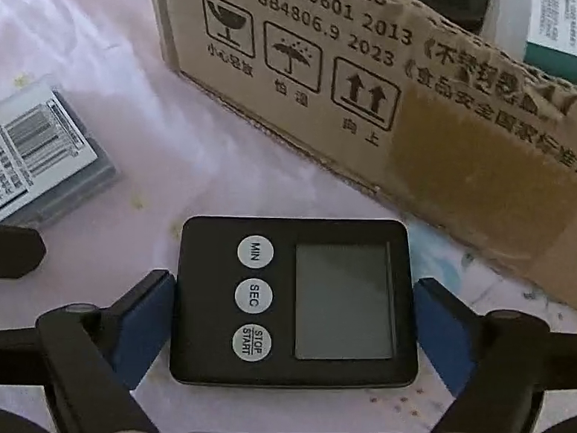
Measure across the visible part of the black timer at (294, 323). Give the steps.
True size ≈ 4.5 cm
Edge pixels: (293, 386), (296, 219)
Size in pixels = √((296 - 293)² + (386 - 219)²) = 167 px
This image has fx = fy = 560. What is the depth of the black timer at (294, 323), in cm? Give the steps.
Distance from the camera = focal length · true size / size in pixels = 560 · 4.5 / 167 = 15.1 cm
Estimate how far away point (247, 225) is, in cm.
15.0
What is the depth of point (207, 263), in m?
0.144
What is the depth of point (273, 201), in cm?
17.9
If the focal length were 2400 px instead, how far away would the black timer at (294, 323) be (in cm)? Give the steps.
Distance from the camera = focal length · true size / size in pixels = 2400 · 4.5 / 167 = 64.7 cm
